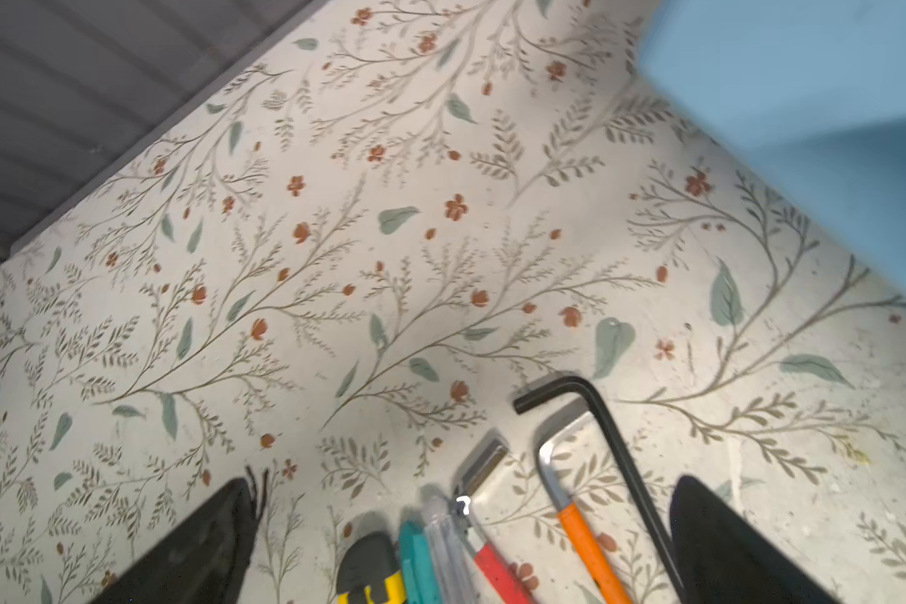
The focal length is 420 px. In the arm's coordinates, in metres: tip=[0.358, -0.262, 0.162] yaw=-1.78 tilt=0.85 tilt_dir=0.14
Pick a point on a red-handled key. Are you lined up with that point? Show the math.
Red-handled key: at (502, 581)
Where the gripper would land, going straight down: (553, 450)
Error right in the image: about -0.030 m
Error up in the image: about -0.057 m
Image right, in the arm's axes = (cos(yaw), sin(yaw)) = (cos(-1.78), sin(-1.78)) = (-0.208, -0.978)
Image up, in the arm's axes = (-sin(yaw), cos(yaw)) = (0.978, -0.208)
Move = error right * image right + error up * image up = -0.030 * (-0.208, -0.978) + (-0.057) * (0.978, -0.208) = (-0.050, 0.041) m
Target = tip + move = (0.358, -0.262) + (-0.050, 0.041) = (0.308, -0.221) m
Length of the move = sqrt((-0.050)^2 + 0.041^2) = 0.065 m
Lined up (within 0.02 m)? 0.065 >= 0.02, so no
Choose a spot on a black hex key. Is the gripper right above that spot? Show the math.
Black hex key: at (611, 435)
Where the gripper would land, going straight down: (553, 450)
Error right in the image: about 0.029 m
Error up in the image: about 0.007 m
Image right, in the arm's axes = (cos(yaw), sin(yaw)) = (cos(-1.78), sin(-1.78)) = (-0.208, -0.978)
Image up, in the arm's axes = (-sin(yaw), cos(yaw)) = (0.978, -0.208)
Move = error right * image right + error up * image up = 0.029 * (-0.208, -0.978) + 0.007 * (0.978, -0.208) = (0.001, -0.030) m
Target = tip + move = (0.358, -0.262) + (0.001, -0.030) = (0.359, -0.292) m
Length of the move = sqrt(0.001^2 + (-0.030)^2) = 0.030 m
Lined up (within 0.02 m)? 0.030 >= 0.02, so no
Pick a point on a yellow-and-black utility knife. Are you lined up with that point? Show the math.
Yellow-and-black utility knife: at (372, 588)
Where the gripper would land, going straight down: (553, 450)
Error right in the image: about -0.099 m
Error up in the image: about -0.065 m
Image right, in the arm's axes = (cos(yaw), sin(yaw)) = (cos(-1.78), sin(-1.78)) = (-0.208, -0.978)
Image up, in the arm's axes = (-sin(yaw), cos(yaw)) = (0.978, -0.208)
Move = error right * image right + error up * image up = -0.099 * (-0.208, -0.978) + (-0.065) * (0.978, -0.208) = (-0.043, 0.110) m
Target = tip + move = (0.358, -0.262) + (-0.043, 0.110) = (0.315, -0.152) m
Length of the move = sqrt((-0.043)^2 + 0.110^2) = 0.118 m
Lined up (within 0.02 m)? 0.118 >= 0.02, so no
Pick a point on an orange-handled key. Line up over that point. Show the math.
Orange-handled key: at (586, 556)
Where the gripper would land, going straight down: (553, 450)
Error right in the image: about 0.013 m
Error up in the image: about -0.043 m
Image right, in the arm's axes = (cos(yaw), sin(yaw)) = (cos(-1.78), sin(-1.78)) = (-0.208, -0.978)
Image up, in the arm's axes = (-sin(yaw), cos(yaw)) = (0.978, -0.208)
Move = error right * image right + error up * image up = 0.013 * (-0.208, -0.978) + (-0.043) * (0.978, -0.208) = (-0.045, -0.004) m
Target = tip + move = (0.358, -0.262) + (-0.045, -0.004) = (0.313, -0.266) m
Length of the move = sqrt((-0.045)^2 + (-0.004)^2) = 0.045 m
Lined up before moving (within 0.02 m)? 0.045 >= 0.02, so no
